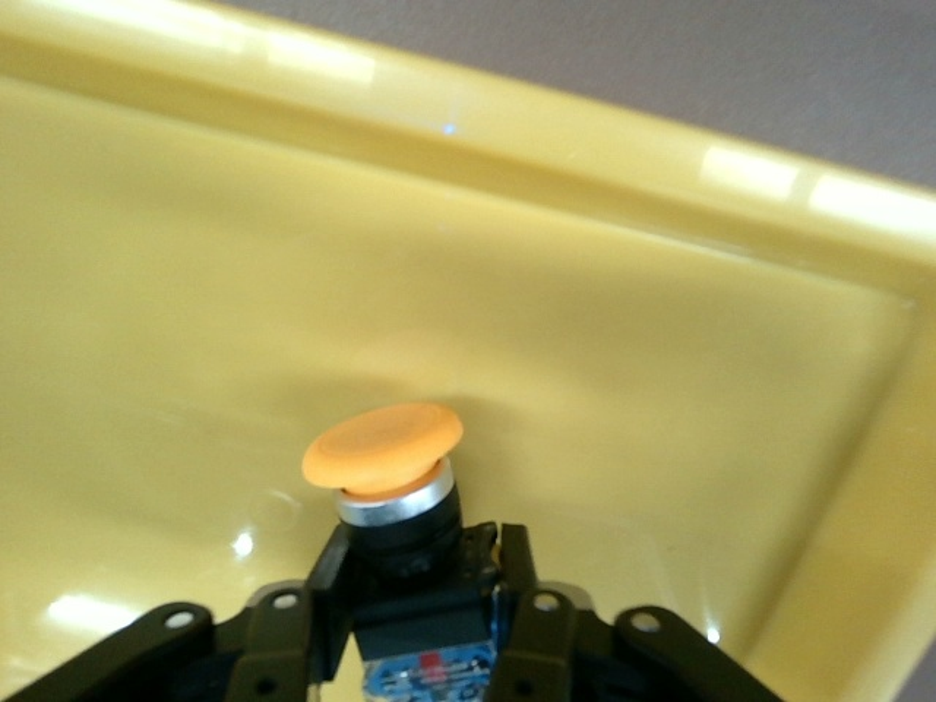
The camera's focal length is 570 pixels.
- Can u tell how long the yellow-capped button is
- It measures roughly 4.0 centimetres.
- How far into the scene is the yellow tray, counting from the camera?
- About 15.3 centimetres from the camera.
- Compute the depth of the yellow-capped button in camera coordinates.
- Roughly 13.4 centimetres from the viewpoint.
